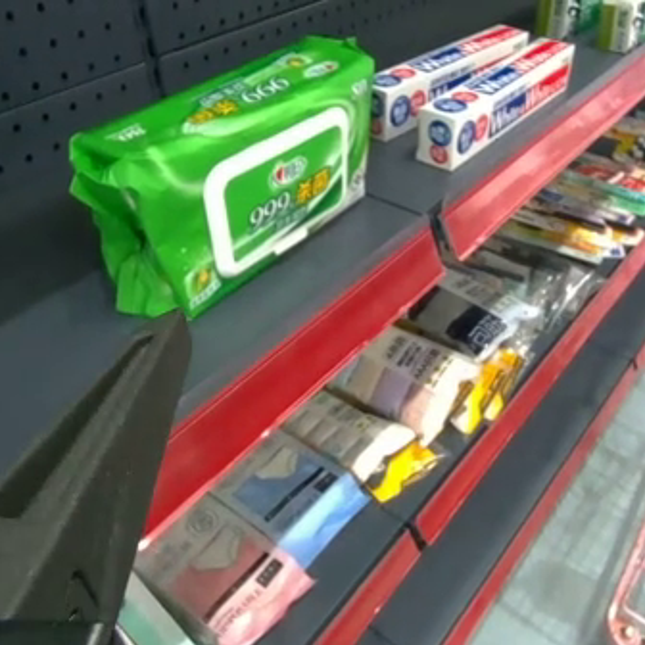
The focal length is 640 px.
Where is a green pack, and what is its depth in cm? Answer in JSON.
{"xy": [219, 173], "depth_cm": 33.2}
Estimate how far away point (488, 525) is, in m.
1.154
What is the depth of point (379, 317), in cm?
41.6
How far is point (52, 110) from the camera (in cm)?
54.5
